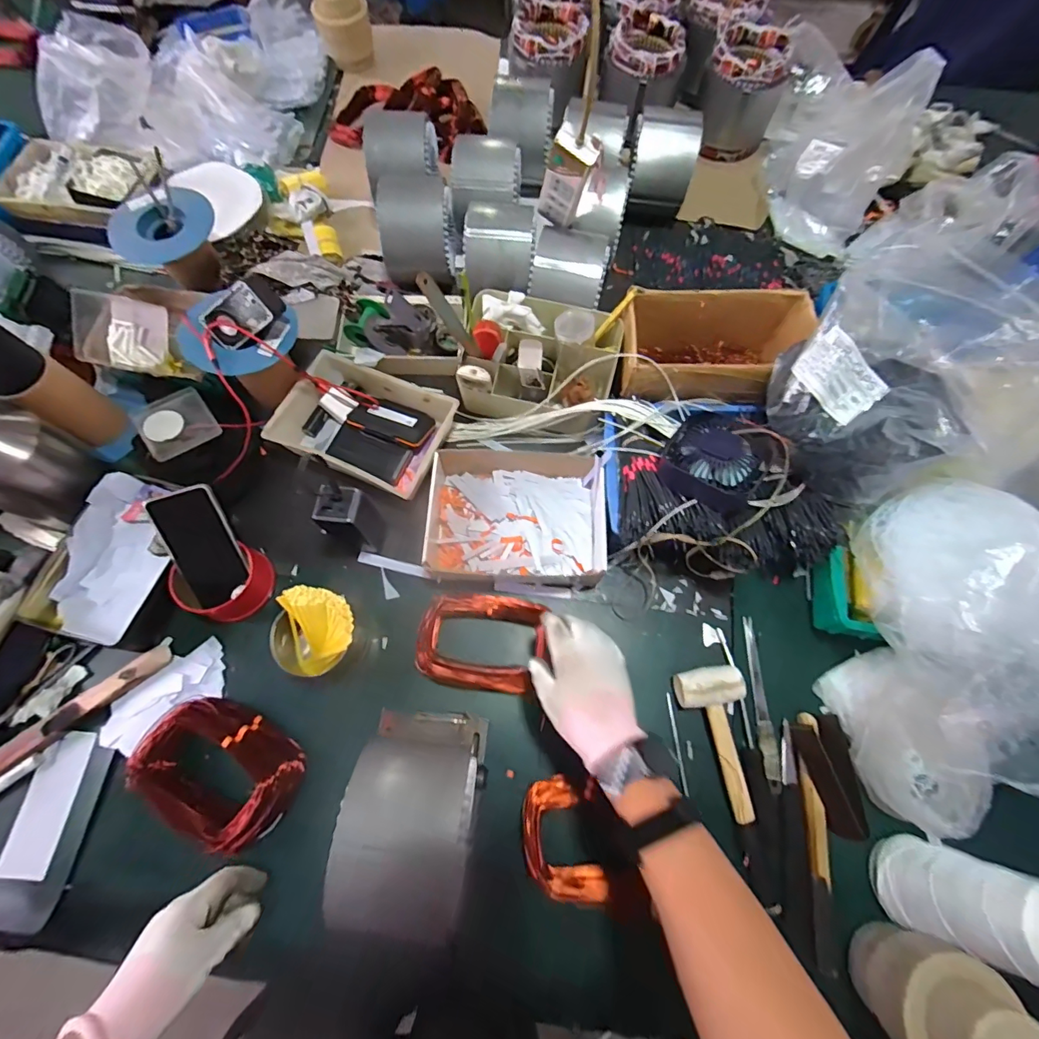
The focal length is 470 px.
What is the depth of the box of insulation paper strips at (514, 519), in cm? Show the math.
Edge pixels: (425, 523), (606, 523)
True size ≈ 25.8 cm
Size in pixels = 606 - 425 = 181 px
Depth = focal length × true size / size in pixels = 470 × 25.8 / 181 = 67.0 cm
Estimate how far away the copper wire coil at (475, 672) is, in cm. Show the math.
Edge pixels: (415, 645), (546, 645)
True size ≈ 17.6 cm
Size in pixels = 546 - 415 = 131 px
Depth = focal length × true size / size in pixels = 470 × 17.6 / 131 = 63.1 cm
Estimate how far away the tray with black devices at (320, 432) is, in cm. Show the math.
Edge pixels: (291, 389), (436, 452)
True size ≈ 24.4 cm
Size in pixels = √((436 - 291)² + (452 - 389)²) = 158 px
Depth = focal length × true size / size in pixels = 470 × 24.4 / 158 = 72.6 cm
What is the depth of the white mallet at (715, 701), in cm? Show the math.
Edge pixels: (681, 673), (753, 823)
True size ≈ 20.8 cm
Size in pixels = √((753 - 681)² + (823 - 673)²) = 166 px
Depth = focal length × true size / size in pixels = 470 × 20.8 / 166 = 58.9 cm
